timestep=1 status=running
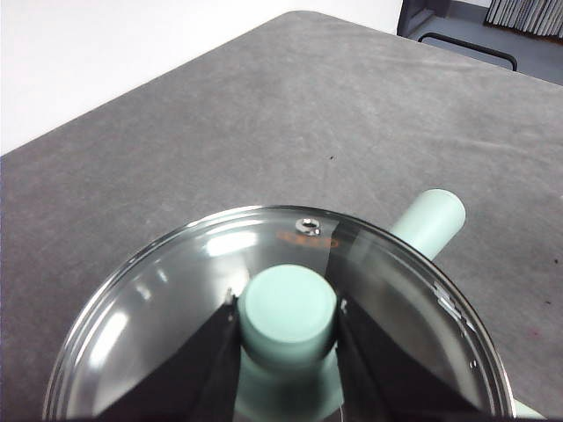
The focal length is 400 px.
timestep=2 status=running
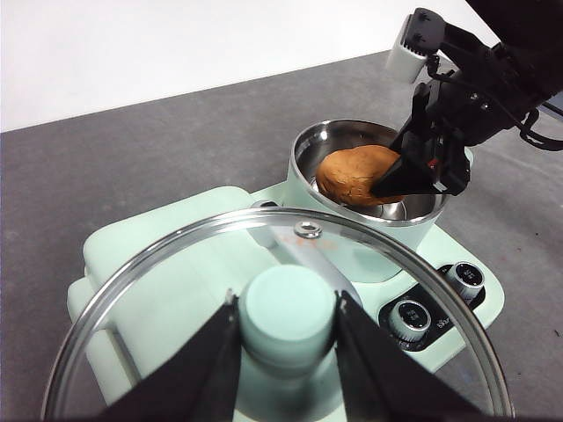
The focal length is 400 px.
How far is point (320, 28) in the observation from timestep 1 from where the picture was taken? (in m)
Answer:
Point (320, 28) in the observation from timestep 1 sits about 0.718 meters away.
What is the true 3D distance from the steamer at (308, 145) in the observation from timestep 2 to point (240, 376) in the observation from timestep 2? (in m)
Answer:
Around 0.326 meters, point to point.
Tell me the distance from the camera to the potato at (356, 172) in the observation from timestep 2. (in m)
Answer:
0.385 meters or so.
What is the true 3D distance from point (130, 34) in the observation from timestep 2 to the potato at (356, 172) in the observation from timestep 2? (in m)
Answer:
It's about 0.414 meters.
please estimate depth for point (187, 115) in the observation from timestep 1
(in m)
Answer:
It's about 0.505 meters away.
